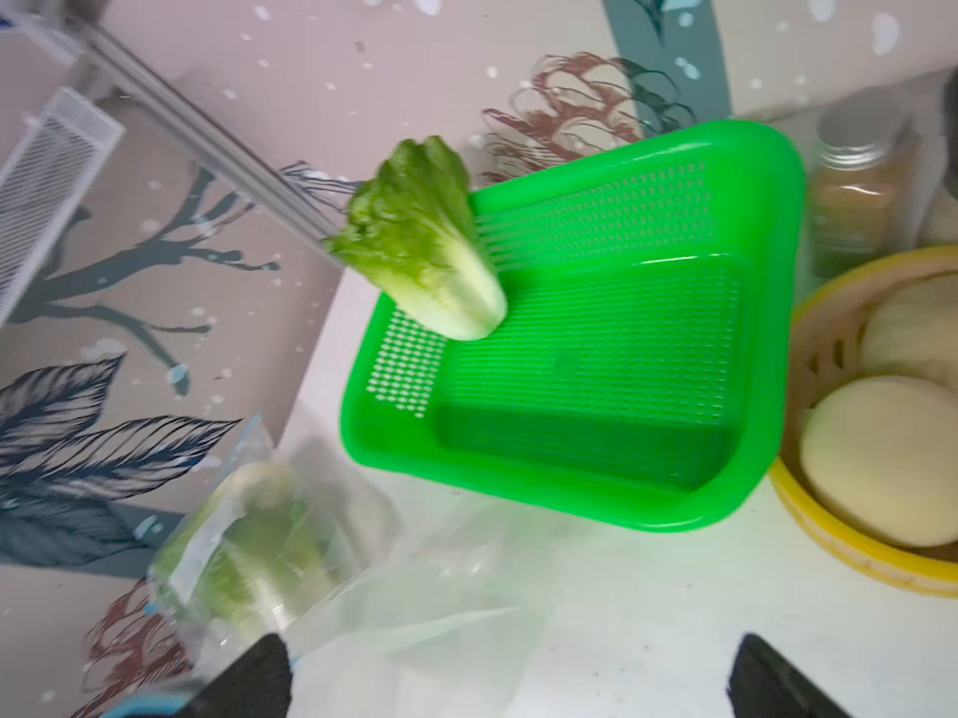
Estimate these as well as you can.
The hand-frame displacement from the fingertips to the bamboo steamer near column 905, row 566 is 183 mm right, 70 mm down and 93 mm forward.
